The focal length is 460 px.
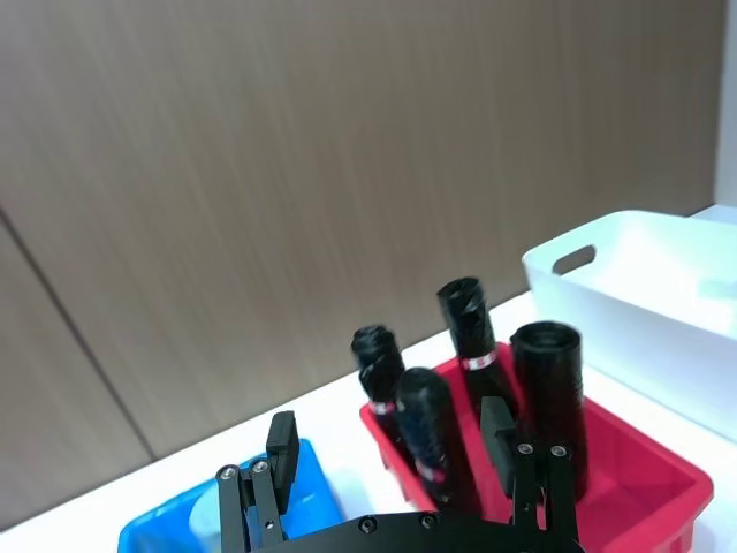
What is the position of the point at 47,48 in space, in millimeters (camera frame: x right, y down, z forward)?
(-297, -204, 414)

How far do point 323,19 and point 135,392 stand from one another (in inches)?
18.75

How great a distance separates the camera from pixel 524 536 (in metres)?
0.118

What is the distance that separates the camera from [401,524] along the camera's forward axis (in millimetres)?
121

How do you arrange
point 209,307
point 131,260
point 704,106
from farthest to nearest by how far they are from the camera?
point 704,106, point 209,307, point 131,260

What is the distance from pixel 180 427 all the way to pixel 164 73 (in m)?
0.412

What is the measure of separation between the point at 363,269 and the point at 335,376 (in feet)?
0.515

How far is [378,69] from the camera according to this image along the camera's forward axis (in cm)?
52.9

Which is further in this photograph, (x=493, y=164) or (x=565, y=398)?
(x=493, y=164)

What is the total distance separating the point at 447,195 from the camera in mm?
612

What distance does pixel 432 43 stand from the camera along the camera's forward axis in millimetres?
543

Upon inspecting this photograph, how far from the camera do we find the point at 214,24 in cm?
45.6

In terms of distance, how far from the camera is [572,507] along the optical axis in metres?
0.138

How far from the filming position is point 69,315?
48.2 centimetres

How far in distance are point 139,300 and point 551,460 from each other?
0.477 meters

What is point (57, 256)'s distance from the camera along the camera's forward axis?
18.21 inches

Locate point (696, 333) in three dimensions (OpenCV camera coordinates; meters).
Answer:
(0.268, 0.052, 0.369)

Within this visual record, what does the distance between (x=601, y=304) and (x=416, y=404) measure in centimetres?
26.2

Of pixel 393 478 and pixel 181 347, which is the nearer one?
pixel 393 478

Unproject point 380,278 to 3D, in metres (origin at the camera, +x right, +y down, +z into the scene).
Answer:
(0.014, 0.011, 0.612)

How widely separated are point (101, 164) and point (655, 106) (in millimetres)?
764

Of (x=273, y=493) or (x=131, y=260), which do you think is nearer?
(x=273, y=493)

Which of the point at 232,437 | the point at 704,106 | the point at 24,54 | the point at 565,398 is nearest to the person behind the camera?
the point at 565,398
